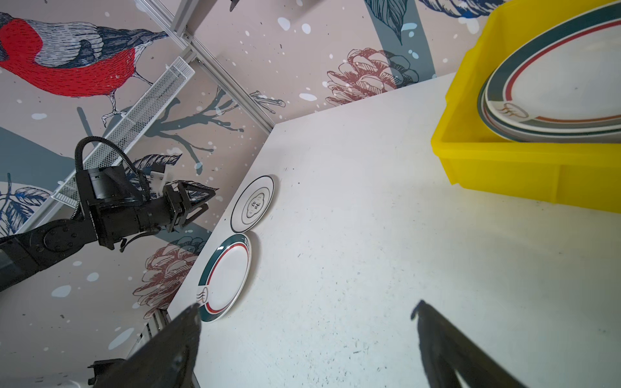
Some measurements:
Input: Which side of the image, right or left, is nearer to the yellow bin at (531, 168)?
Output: Right.
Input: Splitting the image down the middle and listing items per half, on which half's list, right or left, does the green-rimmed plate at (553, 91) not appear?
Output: Left.
